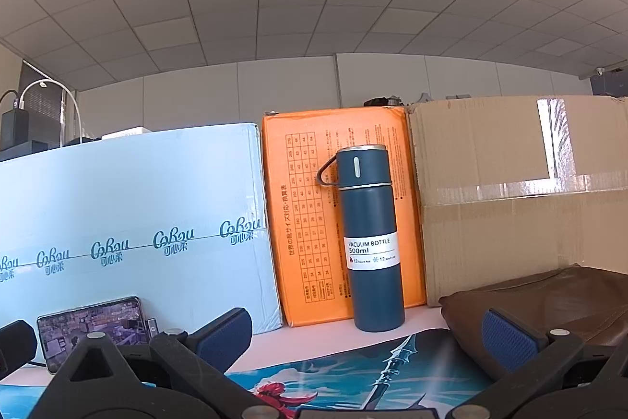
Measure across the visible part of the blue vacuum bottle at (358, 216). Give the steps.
Actual size ≈ 22.4 cm
Endpoints: (349, 147), (374, 331)
Size in pixels = √((374 − 349)² + (331 − 147)²) = 186 px
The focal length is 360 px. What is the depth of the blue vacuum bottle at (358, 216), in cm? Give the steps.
Distance = focal length × actual size ÷ size in pixels = 360 × 22.4 ÷ 186 = 43.4 cm
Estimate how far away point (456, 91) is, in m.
4.373
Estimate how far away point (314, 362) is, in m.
0.353
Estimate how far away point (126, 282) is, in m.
0.368
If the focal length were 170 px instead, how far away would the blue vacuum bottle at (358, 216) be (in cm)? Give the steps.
Distance = focal length × actual size ÷ size in pixels = 170 × 22.4 ÷ 186 = 20.5 cm
